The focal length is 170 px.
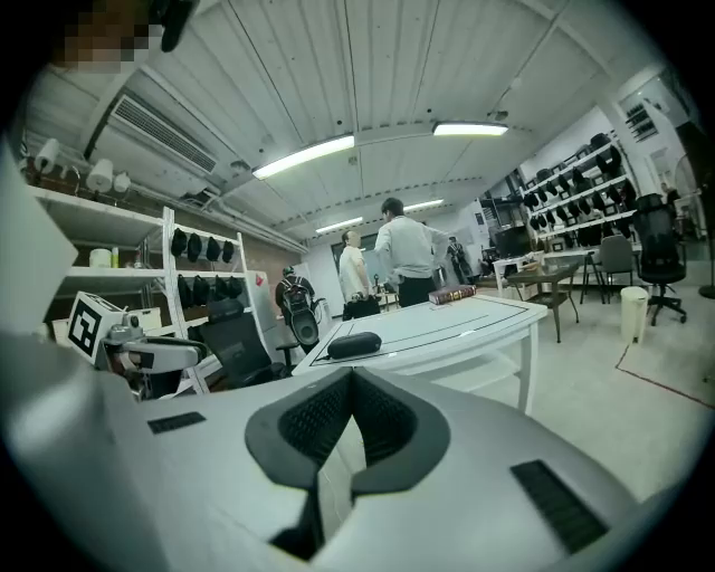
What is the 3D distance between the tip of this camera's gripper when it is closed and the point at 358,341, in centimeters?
38.4

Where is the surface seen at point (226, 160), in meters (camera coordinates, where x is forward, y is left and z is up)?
(1.511, 1.655, 1.541)

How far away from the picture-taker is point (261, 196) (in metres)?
2.550

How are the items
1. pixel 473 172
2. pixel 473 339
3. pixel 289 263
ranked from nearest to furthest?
1. pixel 473 339
2. pixel 473 172
3. pixel 289 263

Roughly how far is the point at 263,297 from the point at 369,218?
11.842 feet

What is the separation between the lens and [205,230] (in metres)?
1.952

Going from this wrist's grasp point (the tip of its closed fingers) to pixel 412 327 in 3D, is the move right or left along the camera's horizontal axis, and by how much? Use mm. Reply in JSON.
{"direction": "right", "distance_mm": 210}

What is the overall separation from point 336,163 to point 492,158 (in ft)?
10.812

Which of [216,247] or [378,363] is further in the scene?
[216,247]

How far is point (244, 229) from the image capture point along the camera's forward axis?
268.6 centimetres

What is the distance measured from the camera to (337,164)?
236.6 centimetres

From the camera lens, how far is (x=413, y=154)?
7.972ft

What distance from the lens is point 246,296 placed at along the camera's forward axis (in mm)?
1891

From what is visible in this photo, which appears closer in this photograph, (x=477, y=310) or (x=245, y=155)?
(x=477, y=310)

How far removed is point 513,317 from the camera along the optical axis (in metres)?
0.389

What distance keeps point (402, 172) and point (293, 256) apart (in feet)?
12.508

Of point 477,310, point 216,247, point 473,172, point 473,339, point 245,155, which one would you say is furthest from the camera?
point 473,172

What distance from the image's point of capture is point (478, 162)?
107.87 inches

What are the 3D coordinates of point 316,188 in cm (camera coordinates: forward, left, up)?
(286.4, 77.3, 177.0)

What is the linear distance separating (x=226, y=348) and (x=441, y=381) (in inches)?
56.48

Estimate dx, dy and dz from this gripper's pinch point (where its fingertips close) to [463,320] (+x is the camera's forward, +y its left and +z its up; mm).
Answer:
(413, -367, -75)

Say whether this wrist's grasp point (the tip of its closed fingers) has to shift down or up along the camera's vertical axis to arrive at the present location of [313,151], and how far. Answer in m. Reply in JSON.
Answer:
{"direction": "up", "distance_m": 1.493}

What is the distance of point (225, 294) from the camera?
143.0cm

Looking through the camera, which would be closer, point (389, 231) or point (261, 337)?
point (389, 231)

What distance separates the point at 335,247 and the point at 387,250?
11.838 feet

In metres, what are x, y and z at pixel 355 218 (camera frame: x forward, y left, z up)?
(4.041, 0.058, 1.609)

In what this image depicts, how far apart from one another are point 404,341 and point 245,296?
6.831ft
